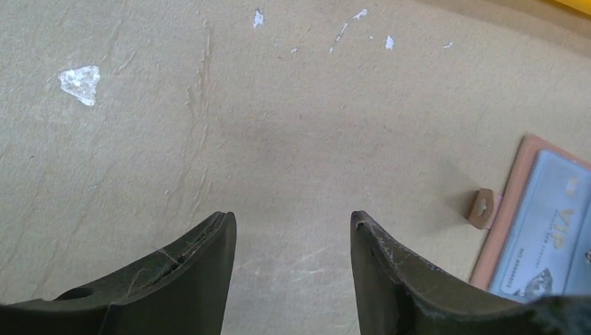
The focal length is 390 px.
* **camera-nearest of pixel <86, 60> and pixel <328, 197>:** pixel <86, 60>
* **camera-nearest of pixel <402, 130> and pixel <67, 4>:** pixel <67, 4>
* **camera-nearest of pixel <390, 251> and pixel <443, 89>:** pixel <390, 251>
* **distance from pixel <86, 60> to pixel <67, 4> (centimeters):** 2.4
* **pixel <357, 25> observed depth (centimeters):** 20.0
